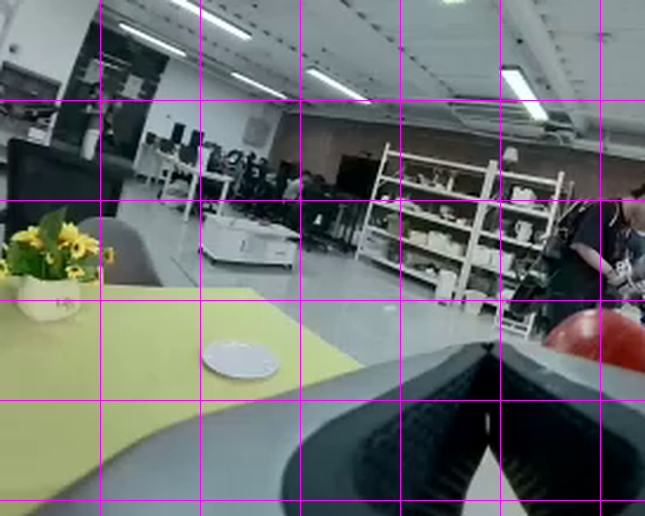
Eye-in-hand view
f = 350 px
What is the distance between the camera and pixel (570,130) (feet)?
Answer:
approximately 12.0 ft
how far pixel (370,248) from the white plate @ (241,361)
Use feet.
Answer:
approximately 15.9 ft
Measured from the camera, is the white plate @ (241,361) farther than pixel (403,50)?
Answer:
no
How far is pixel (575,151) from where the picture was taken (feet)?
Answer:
approximately 12.6 ft
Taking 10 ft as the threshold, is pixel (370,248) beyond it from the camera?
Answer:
yes
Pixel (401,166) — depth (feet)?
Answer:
approximately 16.9 ft
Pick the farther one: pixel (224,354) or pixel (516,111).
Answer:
pixel (516,111)
